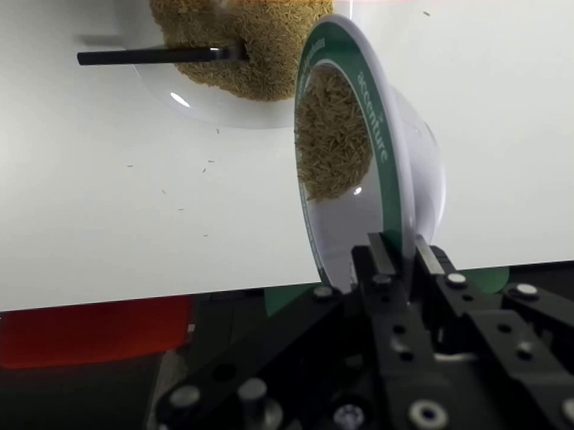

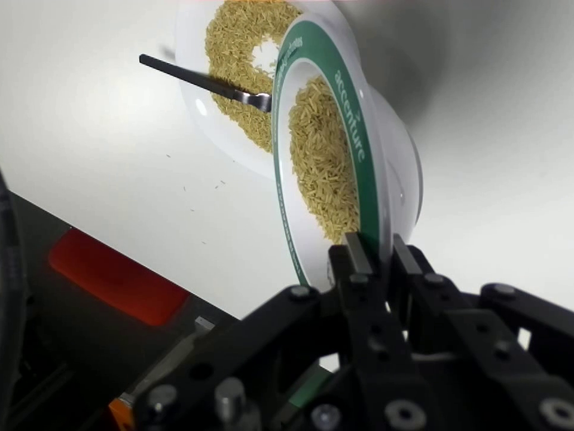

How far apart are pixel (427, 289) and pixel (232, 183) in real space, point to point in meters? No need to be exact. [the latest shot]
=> 0.47
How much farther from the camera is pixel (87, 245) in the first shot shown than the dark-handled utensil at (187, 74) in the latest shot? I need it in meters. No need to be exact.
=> 0.22
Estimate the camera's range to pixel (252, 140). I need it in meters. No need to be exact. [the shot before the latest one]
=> 0.50
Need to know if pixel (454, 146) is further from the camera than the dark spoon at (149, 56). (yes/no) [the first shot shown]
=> Yes
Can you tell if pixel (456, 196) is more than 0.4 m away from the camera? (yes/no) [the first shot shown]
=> Yes
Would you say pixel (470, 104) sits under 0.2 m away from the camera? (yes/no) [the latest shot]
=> No
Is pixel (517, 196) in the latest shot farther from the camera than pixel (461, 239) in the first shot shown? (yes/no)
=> No
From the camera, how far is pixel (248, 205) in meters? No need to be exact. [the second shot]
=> 0.57
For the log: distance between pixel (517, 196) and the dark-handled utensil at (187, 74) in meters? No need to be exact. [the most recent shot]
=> 0.35
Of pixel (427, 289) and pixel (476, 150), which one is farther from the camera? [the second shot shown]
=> pixel (476, 150)
